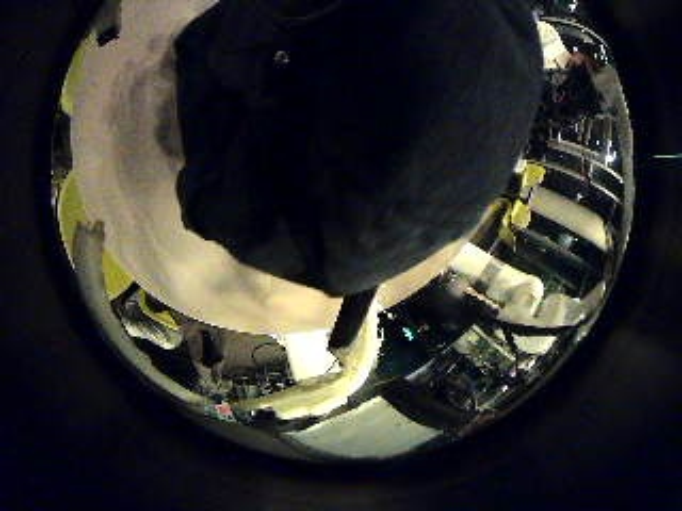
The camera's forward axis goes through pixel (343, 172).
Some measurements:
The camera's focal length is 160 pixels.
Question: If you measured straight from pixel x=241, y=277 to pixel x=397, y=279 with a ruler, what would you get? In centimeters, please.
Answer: 21.3 centimeters

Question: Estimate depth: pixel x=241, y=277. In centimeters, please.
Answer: 11.9 centimeters

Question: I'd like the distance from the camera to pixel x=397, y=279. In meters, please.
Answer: 0.212 meters

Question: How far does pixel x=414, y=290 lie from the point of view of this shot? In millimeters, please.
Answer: 253 millimeters

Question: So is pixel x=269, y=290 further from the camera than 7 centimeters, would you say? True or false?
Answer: true

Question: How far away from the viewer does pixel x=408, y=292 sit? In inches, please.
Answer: 9.6 inches

